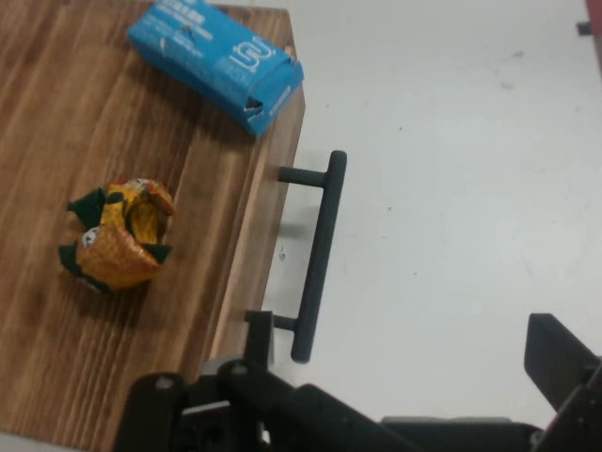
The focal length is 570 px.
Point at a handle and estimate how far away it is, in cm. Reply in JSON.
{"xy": [317, 255], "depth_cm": 45.2}
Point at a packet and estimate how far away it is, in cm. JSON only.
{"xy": [218, 58], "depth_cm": 39.0}
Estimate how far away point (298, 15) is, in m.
0.630
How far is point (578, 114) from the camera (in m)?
0.549
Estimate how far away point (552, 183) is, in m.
0.526
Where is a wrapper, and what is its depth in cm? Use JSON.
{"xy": [118, 235], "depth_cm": 32.6}
